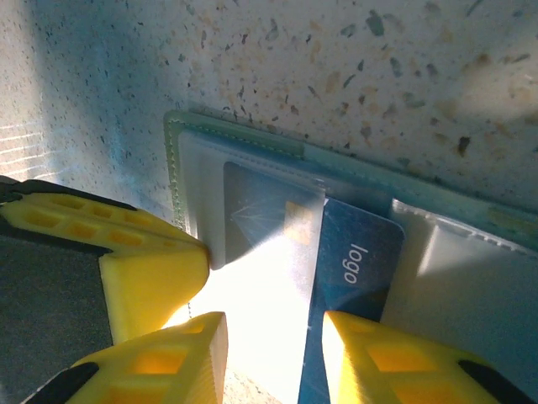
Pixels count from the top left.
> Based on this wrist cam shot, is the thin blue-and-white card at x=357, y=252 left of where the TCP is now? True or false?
false
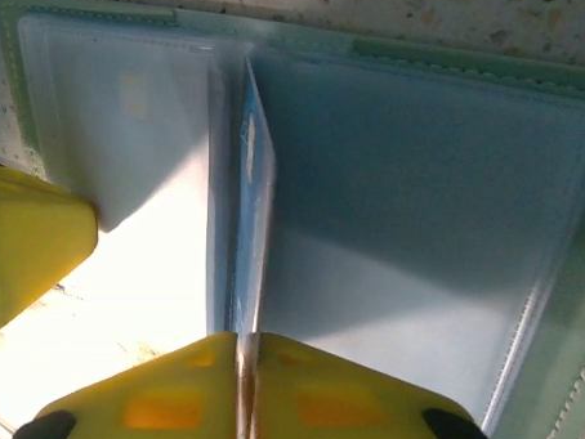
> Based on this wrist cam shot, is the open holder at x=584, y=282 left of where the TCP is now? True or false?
false
